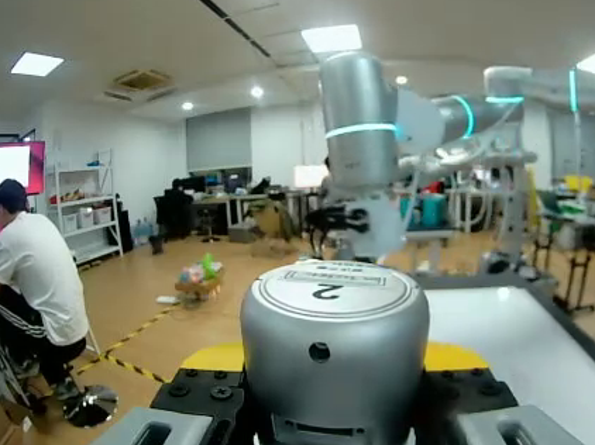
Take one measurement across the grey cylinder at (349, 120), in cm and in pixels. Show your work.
True size ≈ 9.8 cm
Opposite edges: (324, 123), (395, 117)
Size in pixels = √((395 - 324)² + (123 - 117)²) = 71 px
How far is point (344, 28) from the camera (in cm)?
273.9
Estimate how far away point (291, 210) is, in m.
4.949
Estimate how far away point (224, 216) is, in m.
5.186
